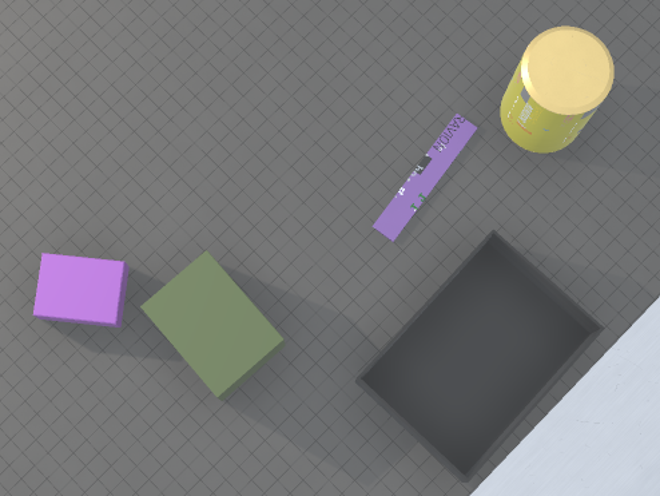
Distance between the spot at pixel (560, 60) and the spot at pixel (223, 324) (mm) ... 310
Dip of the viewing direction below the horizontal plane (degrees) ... 80
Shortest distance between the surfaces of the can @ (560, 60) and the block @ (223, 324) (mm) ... 241
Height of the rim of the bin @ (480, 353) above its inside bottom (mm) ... 39
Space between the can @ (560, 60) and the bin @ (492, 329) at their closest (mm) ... 78
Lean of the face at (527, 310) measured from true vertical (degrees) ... 90
